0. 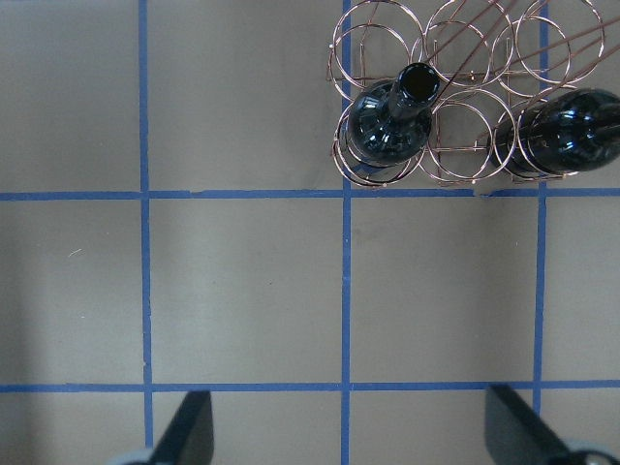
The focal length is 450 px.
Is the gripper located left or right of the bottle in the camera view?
Left
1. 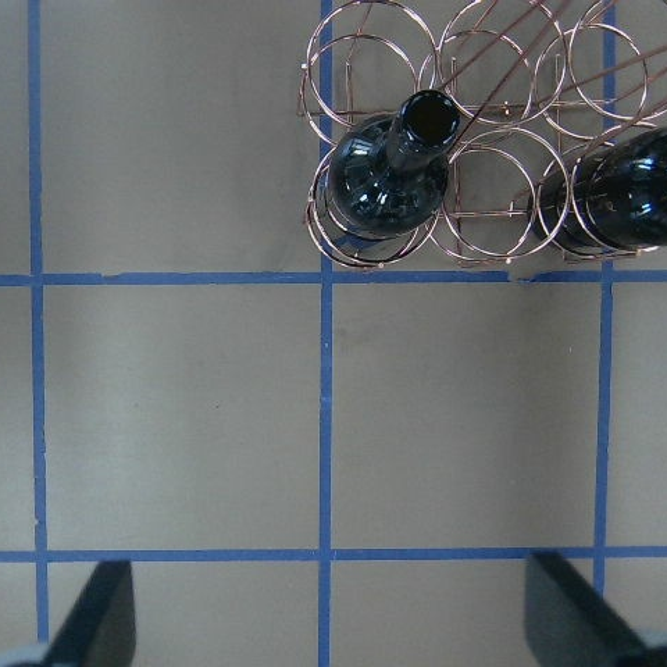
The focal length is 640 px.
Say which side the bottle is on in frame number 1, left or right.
Right
